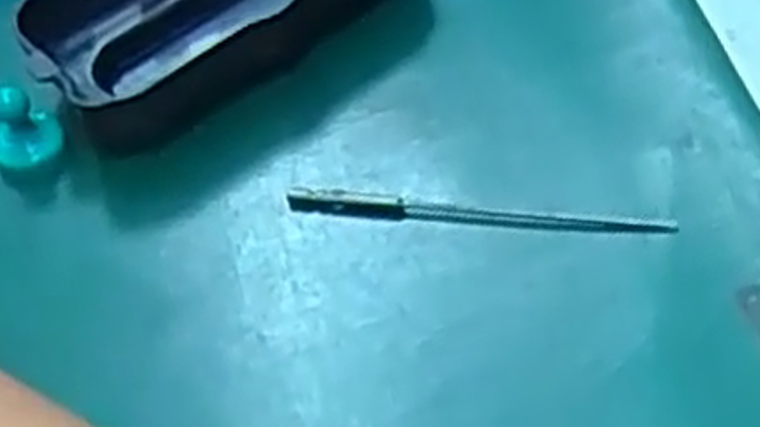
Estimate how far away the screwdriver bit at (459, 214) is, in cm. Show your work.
Edge pixels: (286, 199), (676, 233)
Physical size: about 10.0 cm
Apparent size = sqrt((676 - 286)^2 + (233 - 199)^2) = 391 px
Focal length: about 1260 px
Depth = focal length * physical size / apparent size = 1260 * 10.0 / 391 = 32.2 cm
